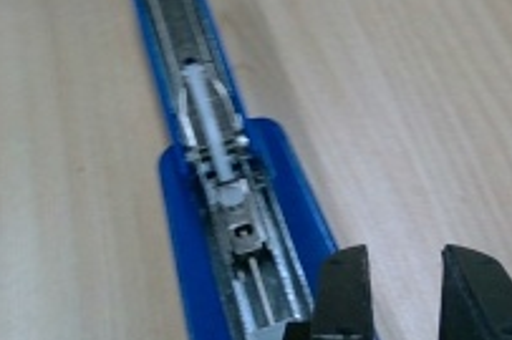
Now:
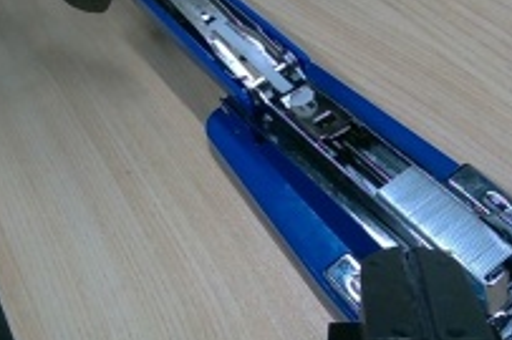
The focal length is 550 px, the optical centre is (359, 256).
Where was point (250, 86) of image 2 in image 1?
[192, 159]
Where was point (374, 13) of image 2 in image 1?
[368, 80]
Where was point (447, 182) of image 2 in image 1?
hidden
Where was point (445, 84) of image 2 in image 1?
[396, 192]
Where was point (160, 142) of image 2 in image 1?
[119, 146]
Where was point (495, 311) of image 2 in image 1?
out of view
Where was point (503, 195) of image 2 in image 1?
out of view
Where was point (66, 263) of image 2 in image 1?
out of view
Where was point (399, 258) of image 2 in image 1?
on the gripper
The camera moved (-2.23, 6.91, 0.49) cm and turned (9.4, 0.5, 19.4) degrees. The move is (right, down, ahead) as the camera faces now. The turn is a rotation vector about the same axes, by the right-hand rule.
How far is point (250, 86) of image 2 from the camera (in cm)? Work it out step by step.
In image 1: (192, 159)
Lens distortion: small
Corrected for the turn = (192, 159) rotated by (-9.4, -0.5, -19.4) degrees = (180, 310)
Shift in y = 310 - 86 = 224 px
Pixels from centre = 310 - 256 = 54 px
Depth = (focal length · move down - pixels from centre · move ahead) / shift = (550 · 6.91 - 54 · 0.49) / 224 = (3800.5 - 26.46) / 224 = 3774.04 / 224 = 16.8 cm
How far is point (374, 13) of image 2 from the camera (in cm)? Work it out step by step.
In image 1: (368, 80)
Lens distortion: small
Corrected for the turn = (368, 80) rotated by (-9.4, -0.5, -19.4) degrees = (321, 181)
Shift in y = 181 - 13 = 168 px
Pixels from centre = 181 - 256 = -75 px
Depth = (focal length · move down - pixels from centre · move ahead) / shift = (550 · 6.91 - (-75) · 0.49) / 168 = (3800.5 - (-36.75)) / 168 = 3837.25 / 168 = 22.8 cm
